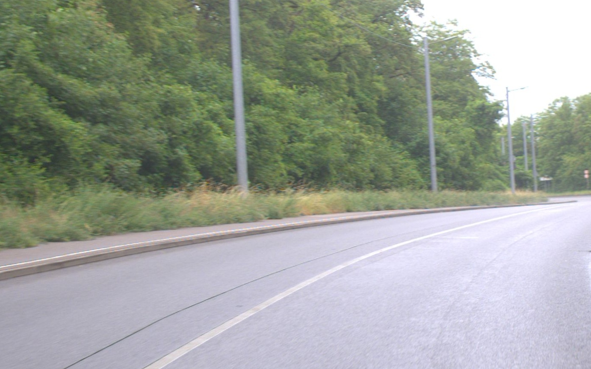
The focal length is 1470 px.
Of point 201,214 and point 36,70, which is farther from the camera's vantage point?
point 201,214

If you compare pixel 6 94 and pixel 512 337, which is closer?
pixel 512 337

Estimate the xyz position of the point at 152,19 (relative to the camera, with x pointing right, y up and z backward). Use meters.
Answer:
(-4.82, 5.53, -49.45)

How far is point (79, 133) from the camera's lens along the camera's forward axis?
32.5 metres

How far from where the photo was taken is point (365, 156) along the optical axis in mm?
71092

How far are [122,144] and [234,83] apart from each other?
1683cm

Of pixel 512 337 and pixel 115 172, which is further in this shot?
pixel 115 172

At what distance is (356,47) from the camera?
76810 millimetres

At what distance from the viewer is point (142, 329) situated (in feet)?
44.7

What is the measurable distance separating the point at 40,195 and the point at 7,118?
86.3 inches

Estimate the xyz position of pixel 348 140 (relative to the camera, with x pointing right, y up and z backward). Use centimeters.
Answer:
(229, 188, -6330)

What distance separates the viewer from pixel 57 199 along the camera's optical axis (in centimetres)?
2945

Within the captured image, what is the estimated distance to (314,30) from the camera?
2892 inches

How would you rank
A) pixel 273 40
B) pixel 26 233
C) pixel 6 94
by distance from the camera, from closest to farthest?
pixel 26 233 < pixel 6 94 < pixel 273 40

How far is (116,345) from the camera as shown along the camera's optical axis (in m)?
12.4

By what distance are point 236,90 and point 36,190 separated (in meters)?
22.6

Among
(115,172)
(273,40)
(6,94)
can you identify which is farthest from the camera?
(273,40)

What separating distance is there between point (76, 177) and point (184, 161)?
12.3 meters

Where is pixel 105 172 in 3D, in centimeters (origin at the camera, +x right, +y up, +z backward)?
(-445, 29, -3444)

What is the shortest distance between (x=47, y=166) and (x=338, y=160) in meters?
34.0

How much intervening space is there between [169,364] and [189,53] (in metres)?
43.6

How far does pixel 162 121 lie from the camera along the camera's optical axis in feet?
145

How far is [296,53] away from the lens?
73989mm
